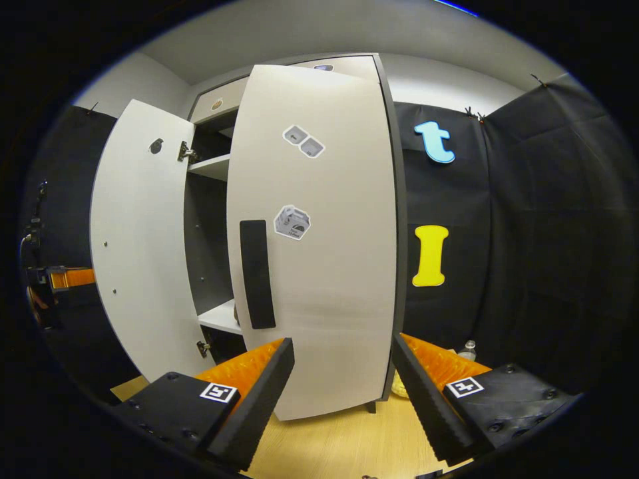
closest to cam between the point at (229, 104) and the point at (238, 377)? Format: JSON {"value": "point at (238, 377)"}
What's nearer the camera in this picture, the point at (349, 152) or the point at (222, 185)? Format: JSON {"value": "point at (349, 152)"}
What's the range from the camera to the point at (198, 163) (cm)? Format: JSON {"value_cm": 46.4}
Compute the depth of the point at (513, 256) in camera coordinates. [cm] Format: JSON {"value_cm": 69.8}
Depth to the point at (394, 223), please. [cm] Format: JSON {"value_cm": 29.6}
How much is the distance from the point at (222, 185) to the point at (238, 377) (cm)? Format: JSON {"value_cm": 67.2}
